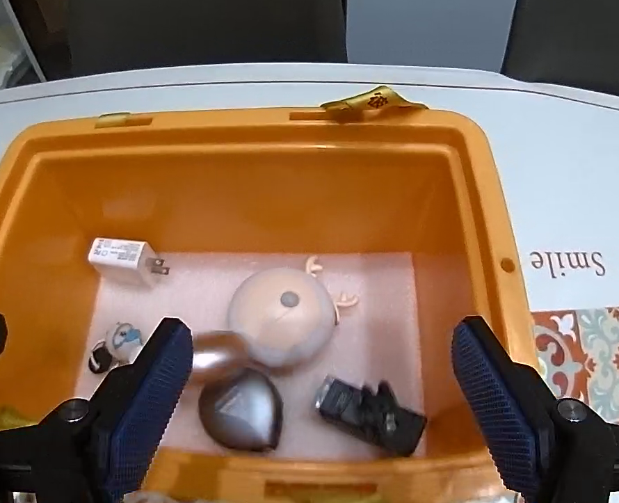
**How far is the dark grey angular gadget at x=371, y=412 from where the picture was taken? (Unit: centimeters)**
about 23.6 centimeters

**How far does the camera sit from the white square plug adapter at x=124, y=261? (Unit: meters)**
about 0.297 meters

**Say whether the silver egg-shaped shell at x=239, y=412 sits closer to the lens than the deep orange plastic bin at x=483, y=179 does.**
no

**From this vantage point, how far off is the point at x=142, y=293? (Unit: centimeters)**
about 32.6 centimeters

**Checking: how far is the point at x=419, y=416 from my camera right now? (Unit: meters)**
about 0.226 meters

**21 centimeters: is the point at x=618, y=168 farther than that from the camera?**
yes

